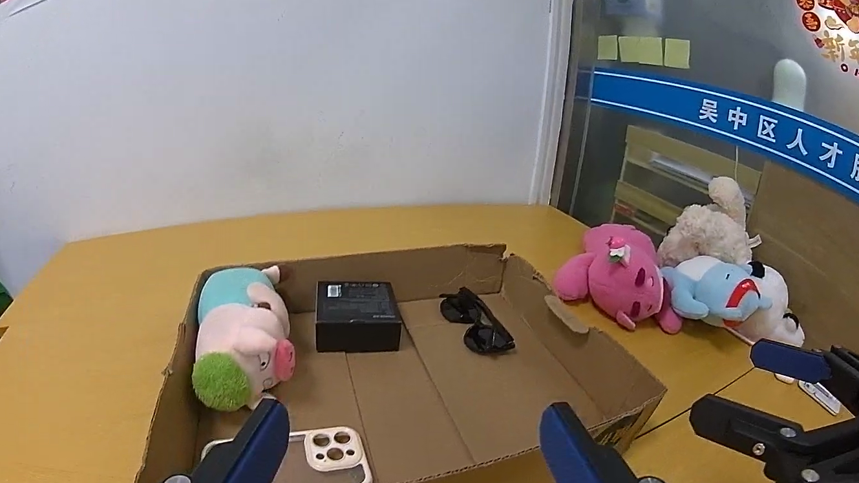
Under the rule 'ignore the pink plush near x=613, y=271 unless it is the nearer of it and the pig plush near x=243, y=348 to the lens', is the pink plush near x=613, y=271 ignored?
Yes.
Scanning this image right to left, as in Arabic, would you reach the pink plush near x=613, y=271 after or before the centre?
Before.
Moving your eyes upward from the bottom of the picture, which do you hit first: the pig plush near x=243, y=348 or the pink plush near x=613, y=271?
The pig plush.
The pig plush near x=243, y=348 is not as close as the pink plush near x=613, y=271 to which side edge of the photo, right or left?
Right.
To bring the camera into contact with one of the pig plush near x=243, y=348 or the pink plush near x=613, y=271, which needs more travel?
The pink plush.
